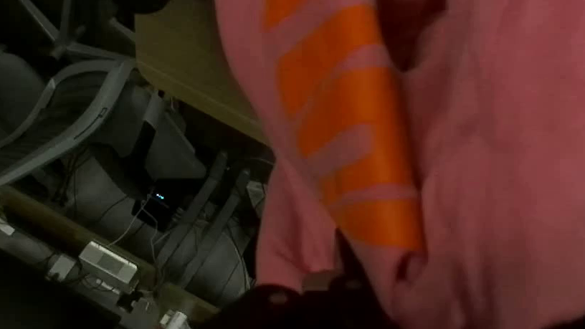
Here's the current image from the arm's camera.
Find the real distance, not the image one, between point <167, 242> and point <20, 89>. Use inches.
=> 45.1 in or so.
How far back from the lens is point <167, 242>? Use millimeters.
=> 2868 mm or so.
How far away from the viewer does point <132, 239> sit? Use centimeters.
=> Depth: 290.5 cm.
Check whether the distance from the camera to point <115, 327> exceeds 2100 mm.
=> Yes
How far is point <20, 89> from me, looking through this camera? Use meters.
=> 2.061 m.
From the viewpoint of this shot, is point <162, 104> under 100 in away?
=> Yes
